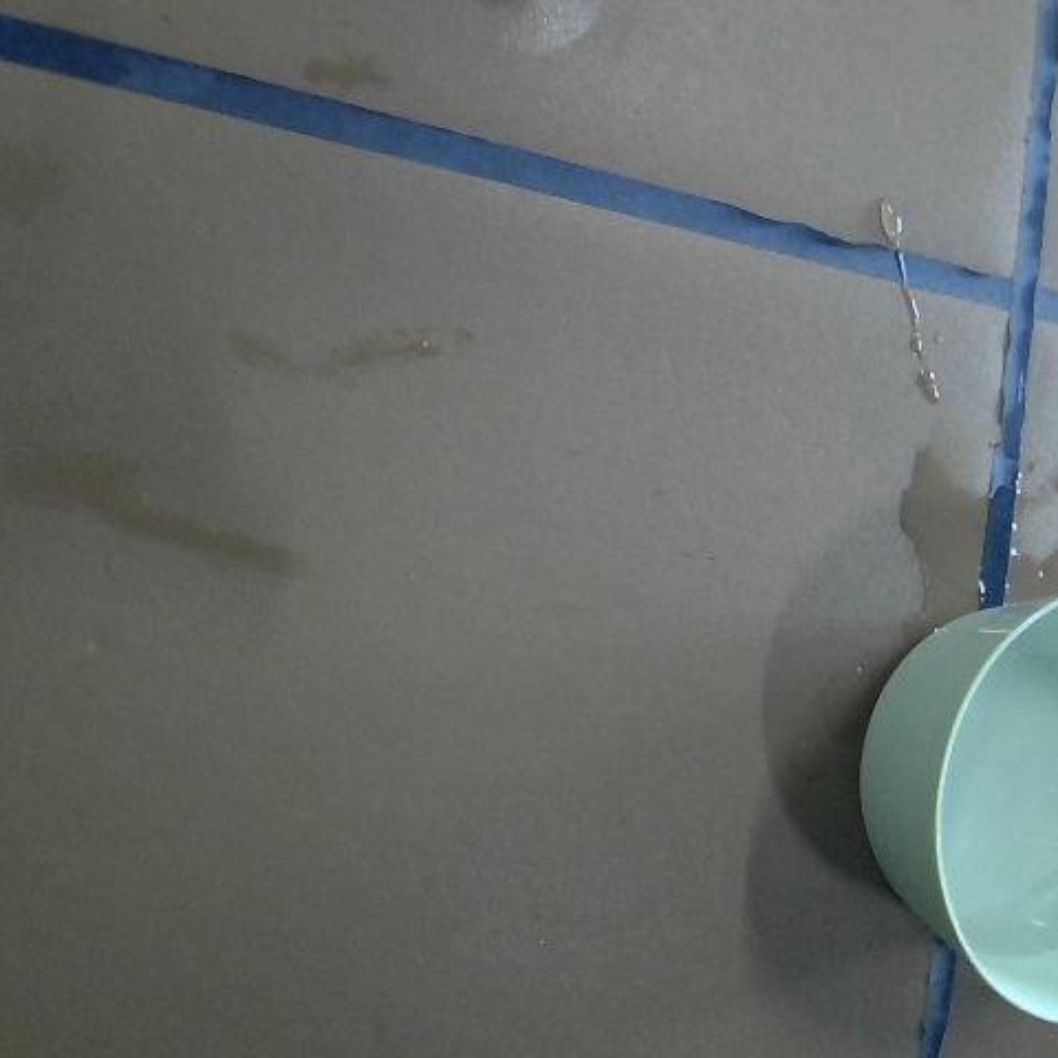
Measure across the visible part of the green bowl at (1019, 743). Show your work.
Real size ≈ 10.9 cm
Edge pixels: (1017, 605), (1017, 1003)
Size in the image = 1003 - 605 = 398 px
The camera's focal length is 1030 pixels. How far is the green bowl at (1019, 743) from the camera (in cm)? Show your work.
Distance from the camera = focal length * real size / size in the image = 1030 * 10.9 / 398 = 28.2 cm
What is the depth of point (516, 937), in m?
0.270
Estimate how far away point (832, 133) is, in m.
0.295
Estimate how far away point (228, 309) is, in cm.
24.3
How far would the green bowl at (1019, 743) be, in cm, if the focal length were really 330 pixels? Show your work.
Distance from the camera = focal length * real size / size in the image = 330 * 10.9 / 398 = 9.0 cm
